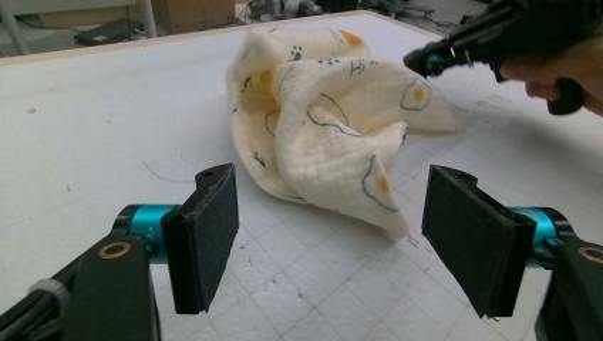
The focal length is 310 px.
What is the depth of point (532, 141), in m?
0.280
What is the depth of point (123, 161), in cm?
20.1
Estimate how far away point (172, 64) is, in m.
0.317
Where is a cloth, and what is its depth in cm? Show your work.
Pixel: (327, 103)
Opposite edges: (227, 74), (397, 154)
Apparent span = √((397 - 227)² + (154 - 74)²) = 188 px
Actual span ≈ 12.8 cm
Depth = focal length × actual span / apparent span = 310 × 12.8 / 188 = 21.1 cm
